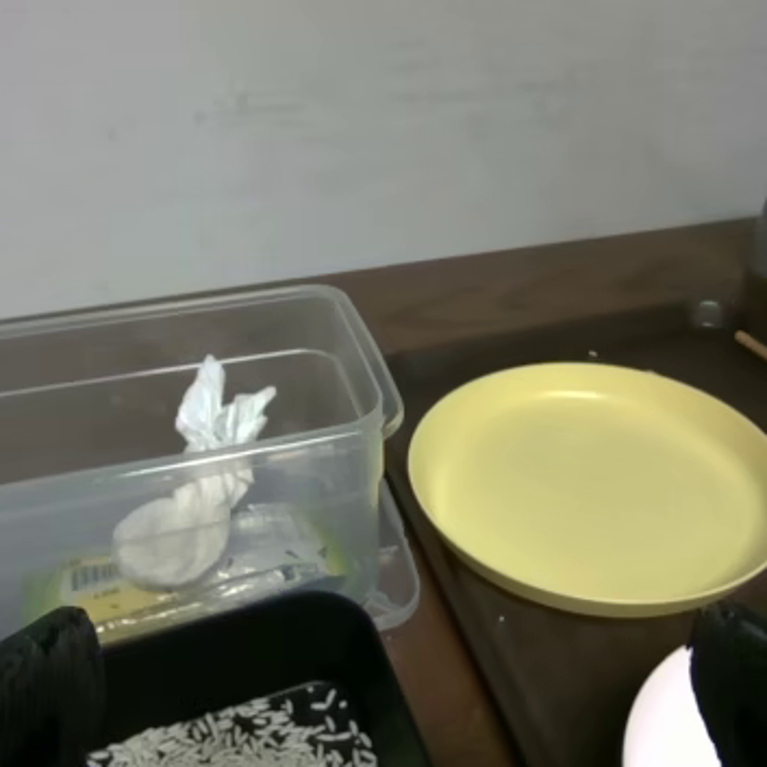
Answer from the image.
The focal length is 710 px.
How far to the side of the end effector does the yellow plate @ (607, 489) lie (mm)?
109 to the right

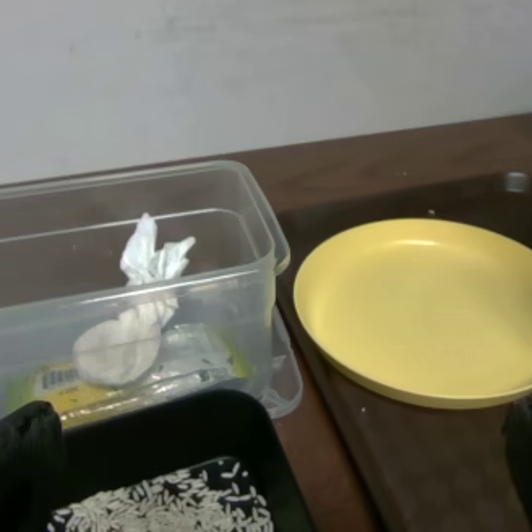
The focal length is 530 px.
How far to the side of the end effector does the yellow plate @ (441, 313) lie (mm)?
109 to the right

